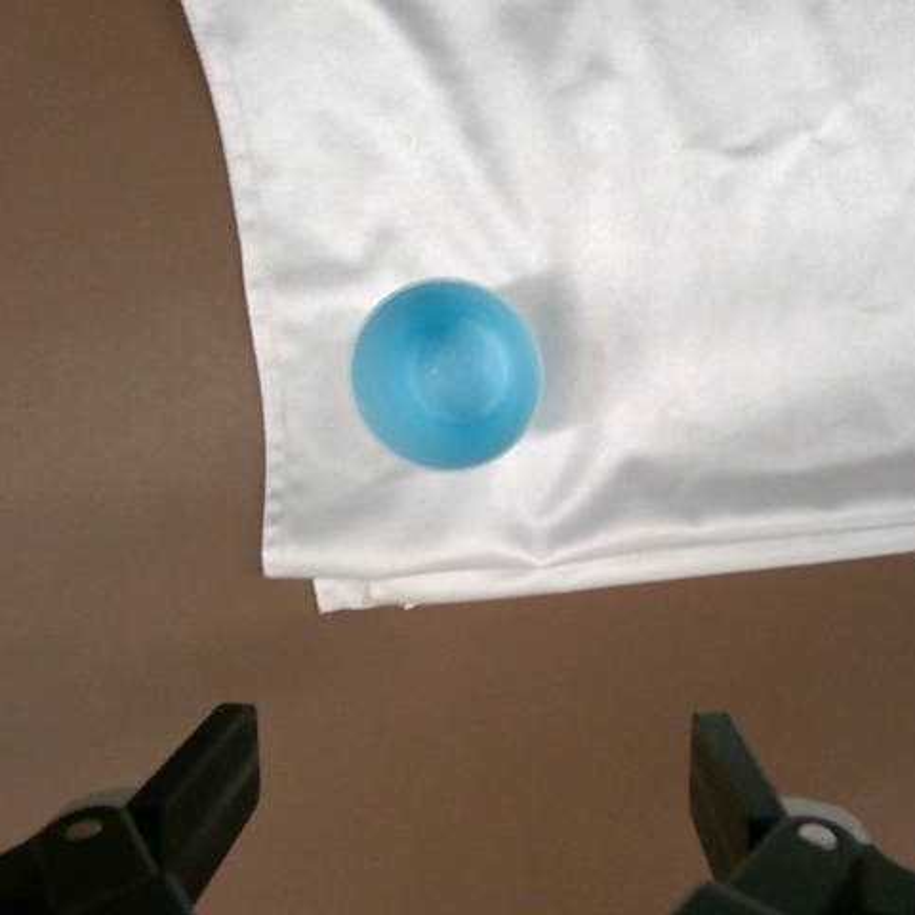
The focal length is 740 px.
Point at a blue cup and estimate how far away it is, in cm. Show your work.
Position in the image: (447, 363)
Edge pixels: (359, 339), (534, 409)
Size in pixels = √((534 − 359)² + (409 − 339)²) = 188 px
Real size ≈ 7.6 cm
Distance = focal length × real size ÷ size in pixels = 740 × 7.6 ÷ 188 = 29.9 cm
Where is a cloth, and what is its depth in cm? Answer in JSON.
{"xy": [807, 239], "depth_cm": 36.4}
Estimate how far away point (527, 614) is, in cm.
39.6
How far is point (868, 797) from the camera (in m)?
0.416
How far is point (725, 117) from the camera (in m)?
0.355
